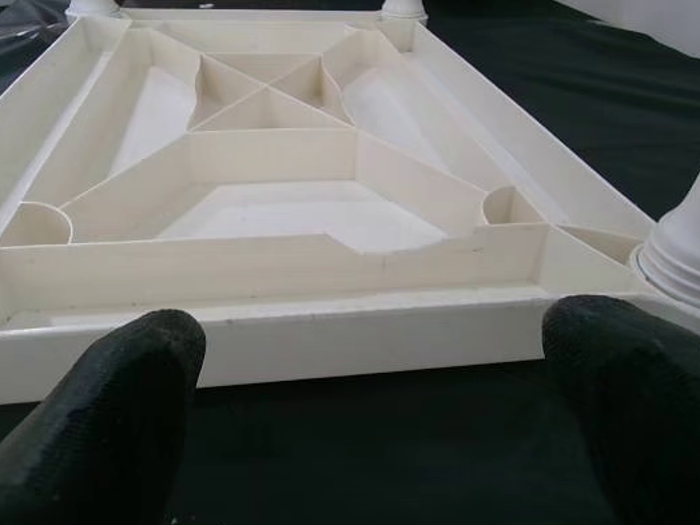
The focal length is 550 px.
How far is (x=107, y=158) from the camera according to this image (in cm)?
32.0

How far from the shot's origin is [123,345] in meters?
0.076

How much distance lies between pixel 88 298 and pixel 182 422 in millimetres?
132

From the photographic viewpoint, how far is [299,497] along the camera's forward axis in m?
0.173

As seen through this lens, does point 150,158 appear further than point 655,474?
Yes

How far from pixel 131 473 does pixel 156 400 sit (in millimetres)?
11

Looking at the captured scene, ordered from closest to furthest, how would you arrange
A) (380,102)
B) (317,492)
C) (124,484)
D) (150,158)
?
(124,484), (317,492), (150,158), (380,102)

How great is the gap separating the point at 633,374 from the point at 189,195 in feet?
0.820

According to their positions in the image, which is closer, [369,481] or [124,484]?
[124,484]

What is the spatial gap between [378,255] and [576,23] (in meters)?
0.787

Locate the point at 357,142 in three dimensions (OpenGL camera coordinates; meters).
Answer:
(0.004, 0.066, -0.302)

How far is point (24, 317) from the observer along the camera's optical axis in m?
0.194

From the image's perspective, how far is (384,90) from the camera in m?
0.464

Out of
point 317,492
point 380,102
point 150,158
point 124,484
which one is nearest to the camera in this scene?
point 124,484

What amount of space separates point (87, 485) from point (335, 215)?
0.227 m

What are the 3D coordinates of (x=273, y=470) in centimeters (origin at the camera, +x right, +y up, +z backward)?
(-2.5, -6.8, -17.6)

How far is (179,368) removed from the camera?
3.38 inches

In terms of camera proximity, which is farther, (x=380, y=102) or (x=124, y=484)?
(x=380, y=102)

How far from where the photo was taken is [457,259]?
8.74 inches

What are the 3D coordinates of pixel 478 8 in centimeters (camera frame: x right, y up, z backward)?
(20.6, 40.6, -87.5)

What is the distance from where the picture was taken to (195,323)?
0.100 metres

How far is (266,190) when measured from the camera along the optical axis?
29.6 cm

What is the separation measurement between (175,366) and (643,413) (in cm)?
6.8
